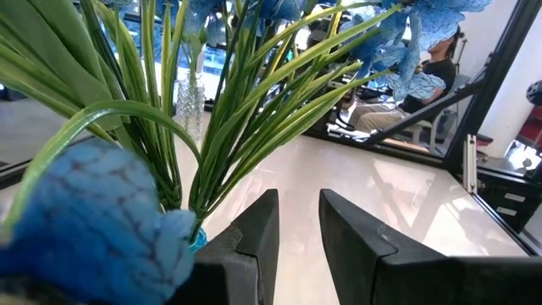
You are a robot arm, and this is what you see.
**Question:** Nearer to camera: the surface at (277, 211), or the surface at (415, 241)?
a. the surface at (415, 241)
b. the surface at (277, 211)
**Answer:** a. the surface at (415, 241)

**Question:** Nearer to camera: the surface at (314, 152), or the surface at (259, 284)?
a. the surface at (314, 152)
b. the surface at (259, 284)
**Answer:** b. the surface at (259, 284)

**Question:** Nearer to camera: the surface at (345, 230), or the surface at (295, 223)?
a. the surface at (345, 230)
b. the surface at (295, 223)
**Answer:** a. the surface at (345, 230)

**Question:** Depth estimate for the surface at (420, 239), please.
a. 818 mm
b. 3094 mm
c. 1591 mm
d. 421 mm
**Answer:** d. 421 mm

